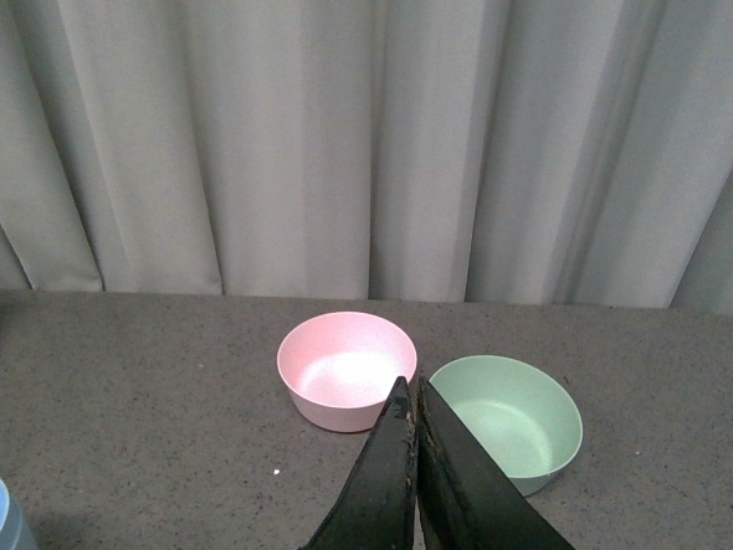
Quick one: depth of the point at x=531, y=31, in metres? 0.453
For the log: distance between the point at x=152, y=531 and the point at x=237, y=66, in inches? 14.9
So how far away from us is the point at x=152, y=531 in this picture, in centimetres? 33.2
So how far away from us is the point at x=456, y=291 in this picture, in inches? 22.7
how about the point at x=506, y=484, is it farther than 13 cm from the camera No
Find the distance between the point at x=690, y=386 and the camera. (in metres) 0.466
